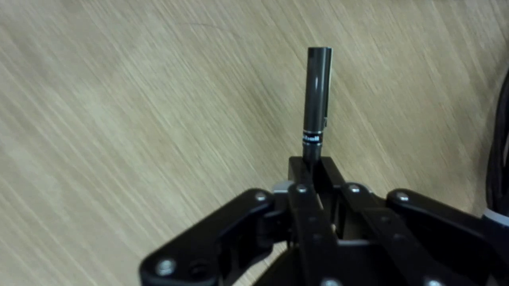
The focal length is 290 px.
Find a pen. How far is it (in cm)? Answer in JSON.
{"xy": [317, 91], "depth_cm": 14.6}
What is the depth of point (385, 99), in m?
0.165
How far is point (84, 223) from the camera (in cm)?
19.4
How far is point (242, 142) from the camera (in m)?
0.176
